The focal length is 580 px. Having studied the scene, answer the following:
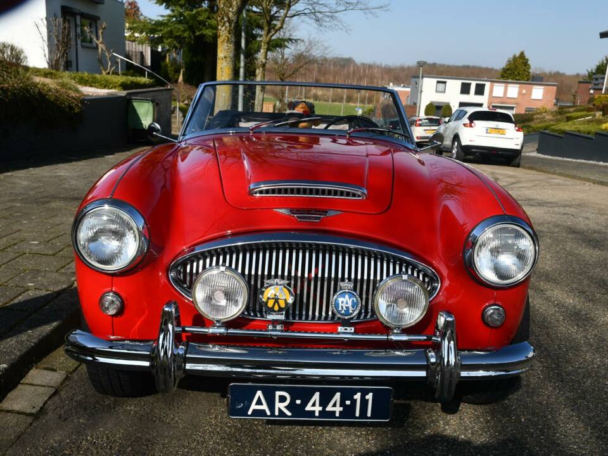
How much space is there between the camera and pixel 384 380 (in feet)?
6.78

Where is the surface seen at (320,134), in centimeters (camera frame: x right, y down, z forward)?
(10, -57, 352)

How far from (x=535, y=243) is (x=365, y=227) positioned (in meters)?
0.69

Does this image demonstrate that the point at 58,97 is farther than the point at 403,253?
Yes

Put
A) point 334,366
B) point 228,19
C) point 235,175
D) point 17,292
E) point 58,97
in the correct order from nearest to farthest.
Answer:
1. point 334,366
2. point 235,175
3. point 17,292
4. point 58,97
5. point 228,19

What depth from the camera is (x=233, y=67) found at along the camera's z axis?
44.1 feet

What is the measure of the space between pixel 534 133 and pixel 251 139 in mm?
25654

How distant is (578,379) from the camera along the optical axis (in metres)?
3.04

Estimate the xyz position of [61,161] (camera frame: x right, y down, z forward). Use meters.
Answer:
(-4.10, -1.12, 9.77)

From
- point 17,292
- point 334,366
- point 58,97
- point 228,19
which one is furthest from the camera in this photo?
point 228,19

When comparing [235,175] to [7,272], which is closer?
[235,175]

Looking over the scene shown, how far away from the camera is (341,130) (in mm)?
3689

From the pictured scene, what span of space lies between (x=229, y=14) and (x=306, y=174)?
11442mm

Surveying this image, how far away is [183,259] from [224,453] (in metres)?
0.78

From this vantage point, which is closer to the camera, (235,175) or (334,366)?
(334,366)

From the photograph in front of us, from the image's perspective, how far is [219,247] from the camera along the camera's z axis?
220 cm

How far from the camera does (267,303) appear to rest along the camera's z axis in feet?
7.21

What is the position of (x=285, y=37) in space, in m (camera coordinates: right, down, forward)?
(-1.00, -10.20, 31.00)

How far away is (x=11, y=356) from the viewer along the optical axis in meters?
2.78

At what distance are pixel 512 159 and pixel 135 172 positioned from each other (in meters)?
14.9

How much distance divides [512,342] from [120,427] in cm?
168

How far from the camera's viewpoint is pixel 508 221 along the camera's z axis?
7.61ft

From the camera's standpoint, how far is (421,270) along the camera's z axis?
2.28m
